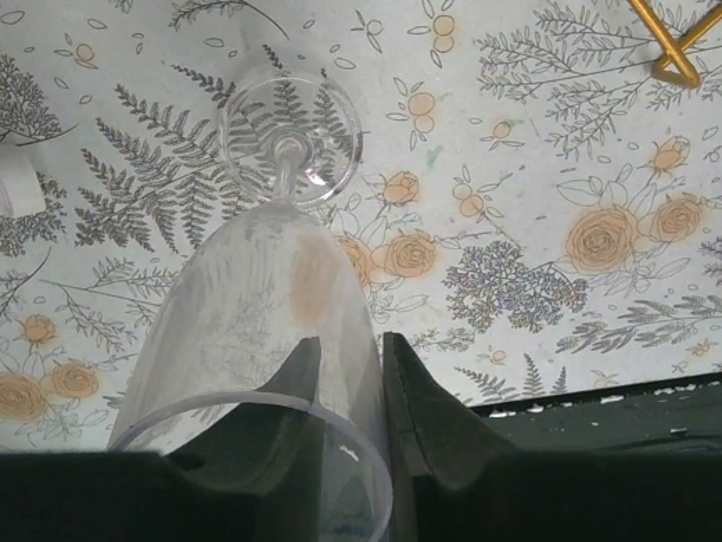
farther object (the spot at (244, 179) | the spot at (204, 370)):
The spot at (244, 179)
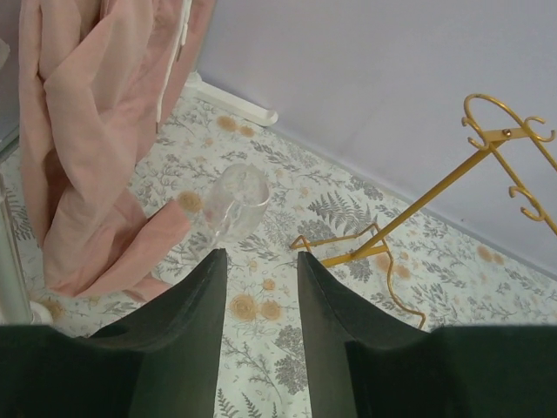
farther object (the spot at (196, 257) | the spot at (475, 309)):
The spot at (475, 309)
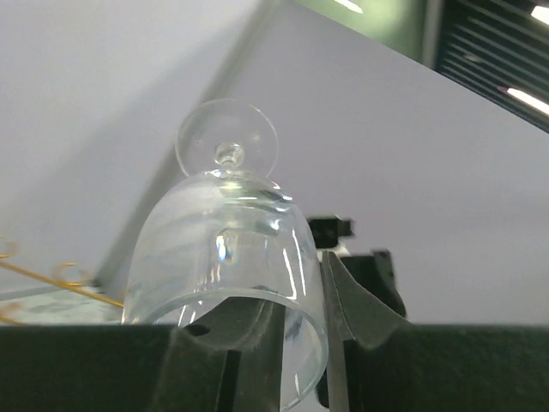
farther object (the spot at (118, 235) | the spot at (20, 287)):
The spot at (118, 235)
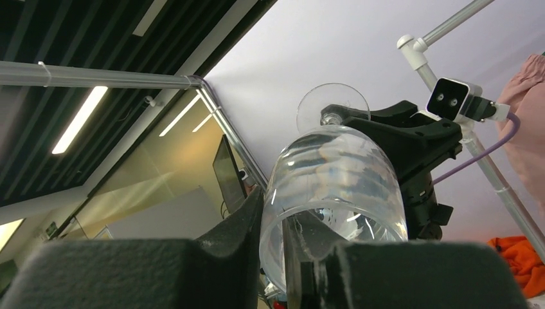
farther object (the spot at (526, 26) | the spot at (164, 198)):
The spot at (164, 198)
